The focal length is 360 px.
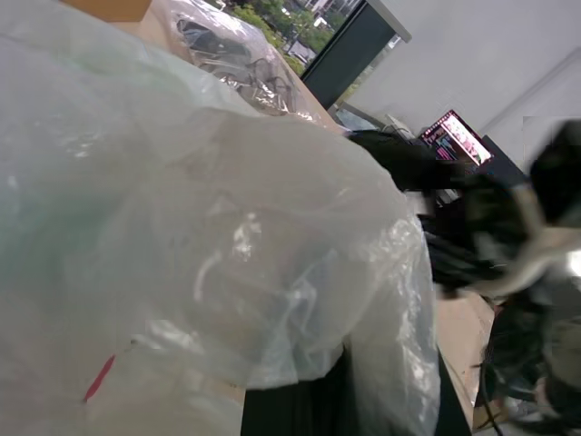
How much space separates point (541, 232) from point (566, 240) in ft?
0.034

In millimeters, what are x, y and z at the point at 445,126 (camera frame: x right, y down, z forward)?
(470, -283, 1085)

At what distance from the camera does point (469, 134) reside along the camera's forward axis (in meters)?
1.084

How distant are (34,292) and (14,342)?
1.9 cm

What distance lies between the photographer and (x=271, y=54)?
25.50 inches

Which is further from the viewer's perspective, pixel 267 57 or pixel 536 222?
pixel 267 57

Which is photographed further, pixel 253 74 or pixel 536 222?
pixel 253 74

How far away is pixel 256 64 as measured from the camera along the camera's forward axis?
566mm

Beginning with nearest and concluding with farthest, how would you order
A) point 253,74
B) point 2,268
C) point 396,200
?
point 396,200 < point 2,268 < point 253,74

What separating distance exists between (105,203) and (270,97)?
0.427 meters

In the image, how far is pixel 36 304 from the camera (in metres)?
0.140

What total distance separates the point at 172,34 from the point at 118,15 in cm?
9.3

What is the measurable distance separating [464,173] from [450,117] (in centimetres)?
100.4

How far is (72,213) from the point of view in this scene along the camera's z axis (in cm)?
15.7

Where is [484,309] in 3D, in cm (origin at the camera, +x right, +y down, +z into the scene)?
(33.3, 15.5, 61.3)

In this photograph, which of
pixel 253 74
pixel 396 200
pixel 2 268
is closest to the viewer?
pixel 396 200

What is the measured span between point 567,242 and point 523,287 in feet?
0.100

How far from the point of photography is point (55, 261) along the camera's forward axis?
5.93 inches

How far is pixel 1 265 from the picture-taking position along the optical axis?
140 mm

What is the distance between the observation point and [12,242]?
5.69 inches

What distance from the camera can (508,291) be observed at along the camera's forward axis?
17.5 cm

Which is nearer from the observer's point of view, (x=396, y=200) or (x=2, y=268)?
(x=396, y=200)

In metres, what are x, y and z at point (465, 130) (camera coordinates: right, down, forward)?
(0.530, -0.271, 1.082)
